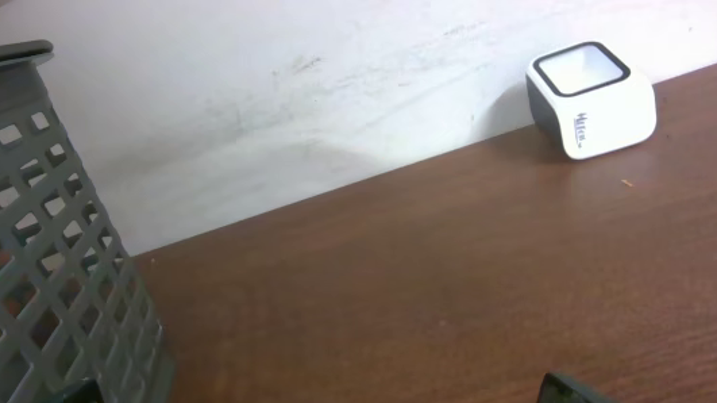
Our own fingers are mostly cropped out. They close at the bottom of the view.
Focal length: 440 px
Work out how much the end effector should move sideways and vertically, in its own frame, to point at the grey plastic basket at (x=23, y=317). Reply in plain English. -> It's 163mm to the left and 67mm down.
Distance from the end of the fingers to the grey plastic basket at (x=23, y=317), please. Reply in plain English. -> 215mm away.
